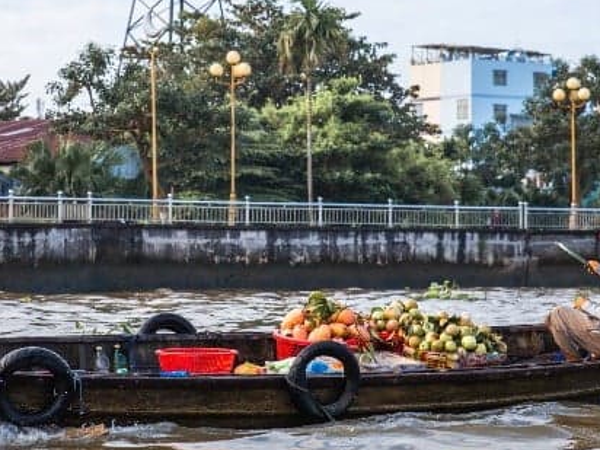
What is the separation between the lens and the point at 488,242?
1578 inches

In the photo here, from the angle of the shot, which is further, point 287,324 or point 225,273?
point 225,273

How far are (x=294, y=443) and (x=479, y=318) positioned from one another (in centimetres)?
1564

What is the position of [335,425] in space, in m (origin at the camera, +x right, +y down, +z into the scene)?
(0.29, 1.66, 12.37)

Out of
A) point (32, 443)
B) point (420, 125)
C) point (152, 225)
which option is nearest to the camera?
point (32, 443)

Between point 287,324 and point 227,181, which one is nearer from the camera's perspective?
point 287,324

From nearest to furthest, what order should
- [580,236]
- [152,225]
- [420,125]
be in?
[152,225] → [580,236] → [420,125]

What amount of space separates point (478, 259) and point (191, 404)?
28323mm

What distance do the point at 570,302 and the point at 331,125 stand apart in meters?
17.1

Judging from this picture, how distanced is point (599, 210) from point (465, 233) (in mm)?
5890

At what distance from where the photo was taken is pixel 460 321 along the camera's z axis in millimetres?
14302

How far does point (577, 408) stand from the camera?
13.8m

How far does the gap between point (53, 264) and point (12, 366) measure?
22148mm

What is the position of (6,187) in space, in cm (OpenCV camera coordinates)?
(-902, -116, 4521)

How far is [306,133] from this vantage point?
161 feet

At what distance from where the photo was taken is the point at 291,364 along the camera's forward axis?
41.2 feet

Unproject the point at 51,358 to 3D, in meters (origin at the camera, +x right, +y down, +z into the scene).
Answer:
(-1.93, 1.04, 11.48)

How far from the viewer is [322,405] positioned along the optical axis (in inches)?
492

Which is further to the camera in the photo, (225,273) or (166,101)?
(166,101)

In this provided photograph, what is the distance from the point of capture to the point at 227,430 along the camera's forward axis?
1228 cm

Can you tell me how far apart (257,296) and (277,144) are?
15197 millimetres

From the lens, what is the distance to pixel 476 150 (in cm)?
6444

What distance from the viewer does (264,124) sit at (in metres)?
50.9
